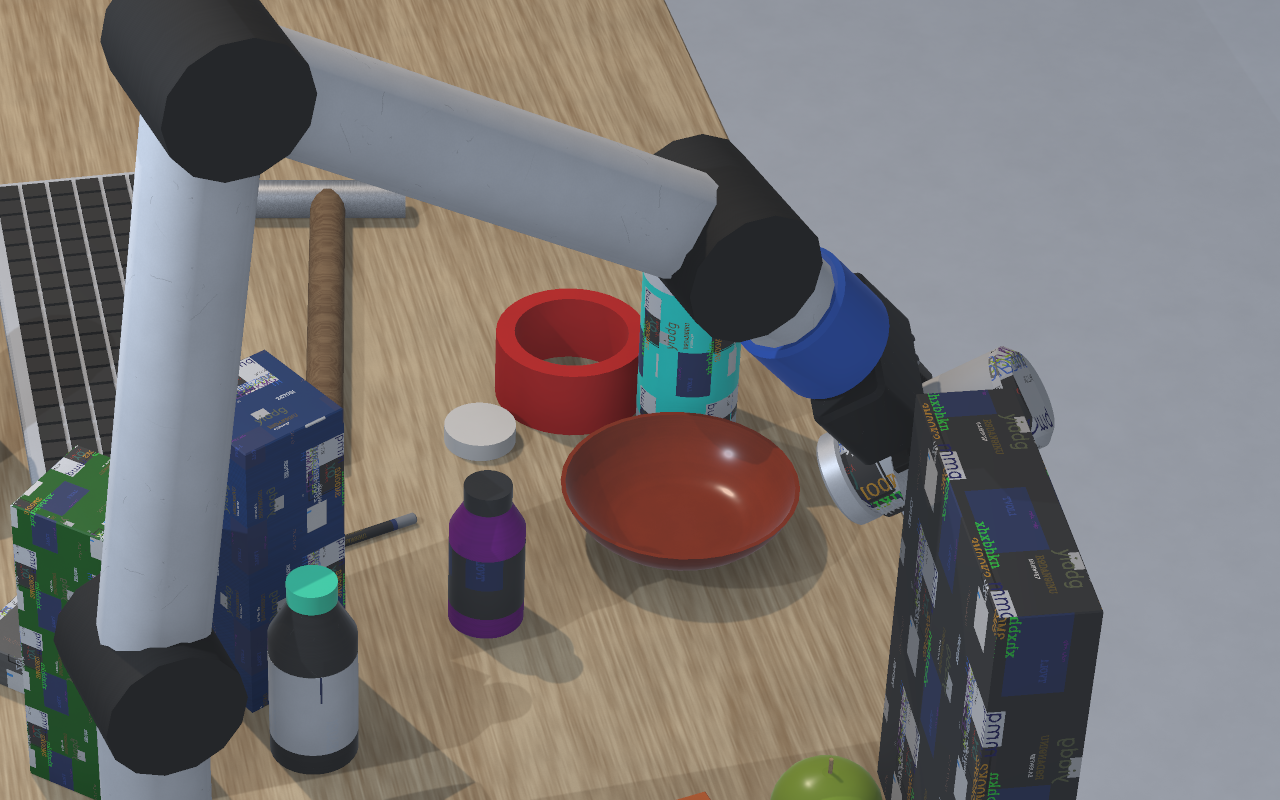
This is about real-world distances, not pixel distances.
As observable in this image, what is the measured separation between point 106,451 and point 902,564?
58.0 centimetres

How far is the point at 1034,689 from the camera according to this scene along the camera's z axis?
1.972 m

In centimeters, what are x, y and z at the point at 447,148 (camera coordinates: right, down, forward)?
(-9.6, -12.6, 190.2)

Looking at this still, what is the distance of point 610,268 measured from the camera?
2.671 metres

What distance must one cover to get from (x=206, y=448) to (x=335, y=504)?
30.1cm

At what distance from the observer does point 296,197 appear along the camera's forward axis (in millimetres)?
2689

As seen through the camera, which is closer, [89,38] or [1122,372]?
[89,38]

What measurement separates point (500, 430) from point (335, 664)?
33.9 centimetres

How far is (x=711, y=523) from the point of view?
7.999 feet

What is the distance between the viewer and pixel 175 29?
1810 mm

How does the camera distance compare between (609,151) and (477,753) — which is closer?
(609,151)

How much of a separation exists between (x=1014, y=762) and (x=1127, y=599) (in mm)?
1551

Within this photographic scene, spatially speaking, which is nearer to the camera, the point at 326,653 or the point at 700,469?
the point at 326,653

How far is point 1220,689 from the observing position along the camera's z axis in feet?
11.263

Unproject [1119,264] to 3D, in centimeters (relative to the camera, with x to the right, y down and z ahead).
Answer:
(50.2, -14.2, 397.3)

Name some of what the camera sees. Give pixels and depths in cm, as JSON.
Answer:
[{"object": "box", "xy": [985, 615], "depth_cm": 196.6}, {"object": "bowl", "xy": [680, 489], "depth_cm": 246.5}]

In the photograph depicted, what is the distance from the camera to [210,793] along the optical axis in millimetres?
2104

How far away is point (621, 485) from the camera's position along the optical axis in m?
2.458
